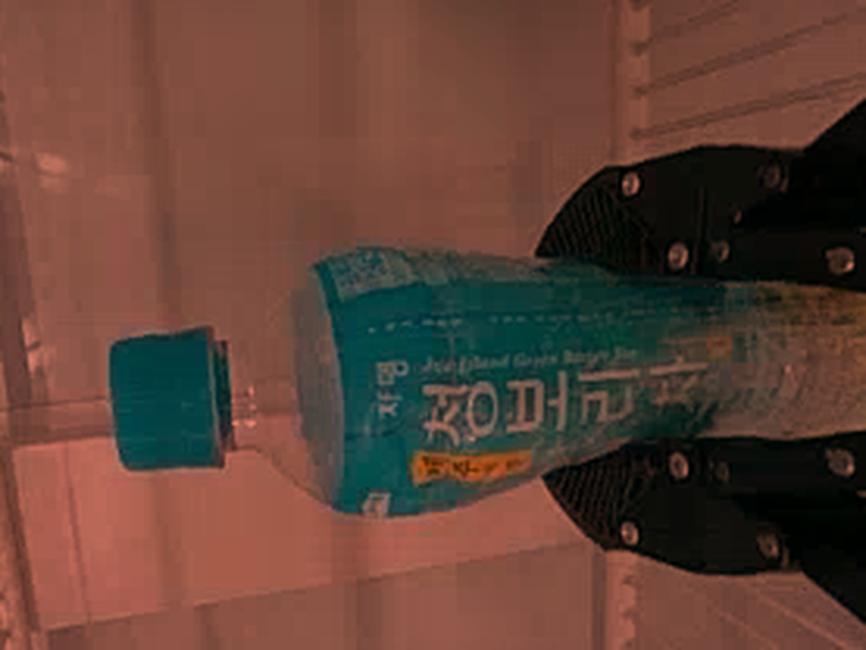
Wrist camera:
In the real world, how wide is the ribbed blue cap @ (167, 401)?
0.9 in

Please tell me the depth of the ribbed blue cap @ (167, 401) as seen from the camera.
5.1 in

